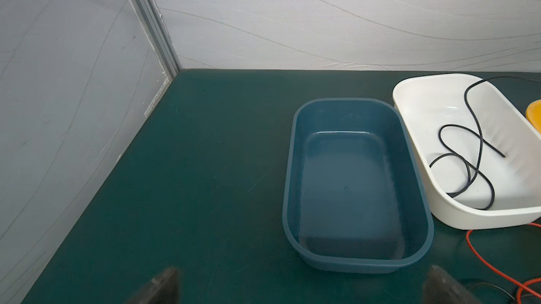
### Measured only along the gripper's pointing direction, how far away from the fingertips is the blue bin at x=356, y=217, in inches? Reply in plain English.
The axial distance from the jaws to the blue bin at x=356, y=217 is 7.8 in.

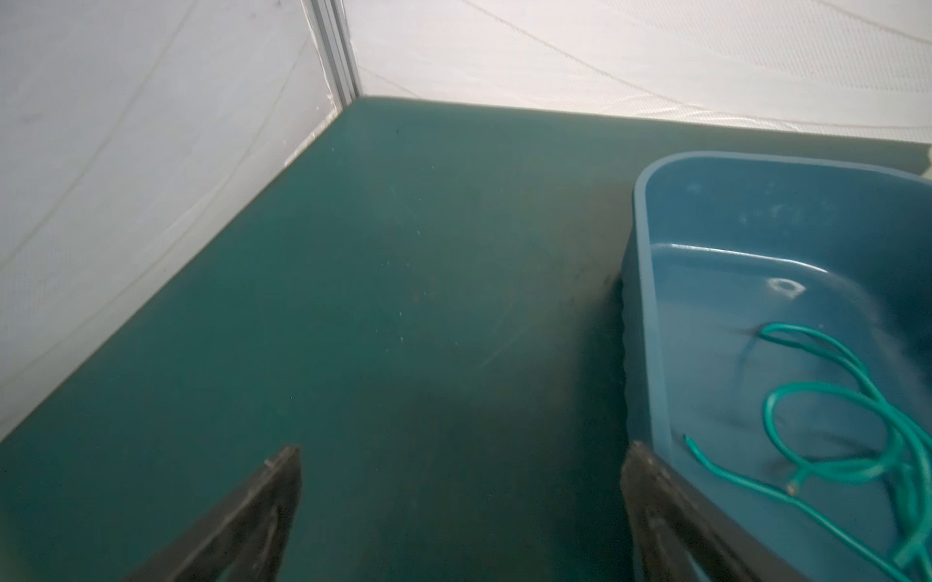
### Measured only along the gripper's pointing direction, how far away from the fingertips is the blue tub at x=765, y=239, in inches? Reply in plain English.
The axial distance from the jaws to the blue tub at x=765, y=239 is 5.3 in.

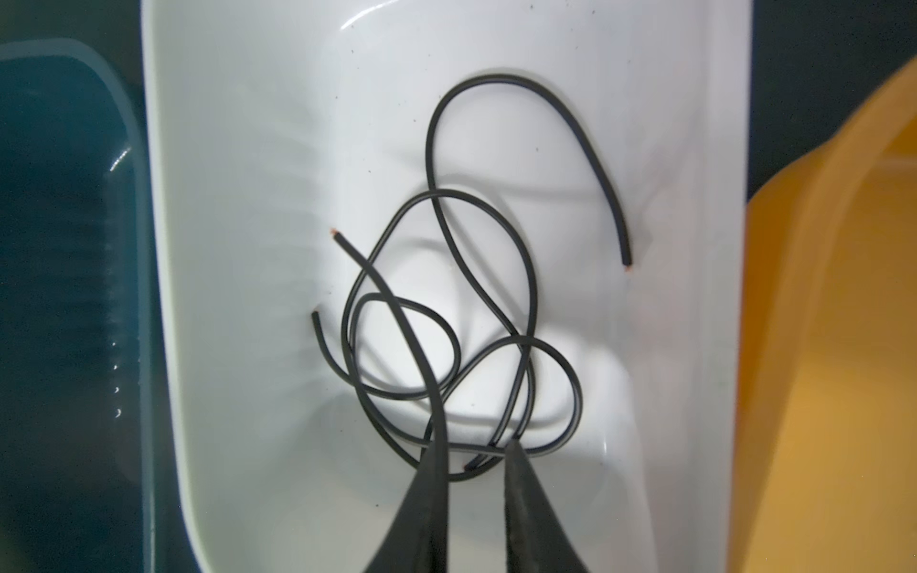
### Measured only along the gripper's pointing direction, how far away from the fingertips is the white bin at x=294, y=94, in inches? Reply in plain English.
The axial distance from the jaws to the white bin at x=294, y=94 is 3.8 in.

